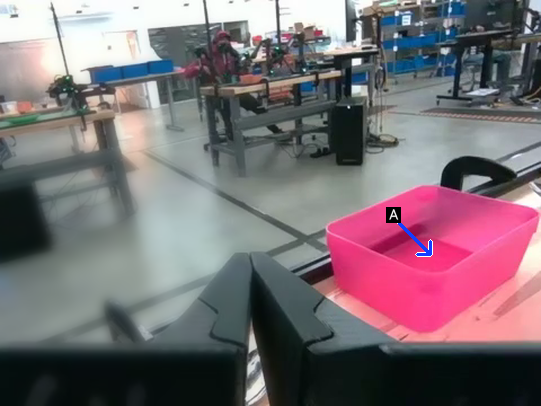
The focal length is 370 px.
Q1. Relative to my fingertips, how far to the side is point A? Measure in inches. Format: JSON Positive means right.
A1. {"right_in": 9.4}

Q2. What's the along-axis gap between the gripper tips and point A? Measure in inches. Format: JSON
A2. {"result_in": 11.3}

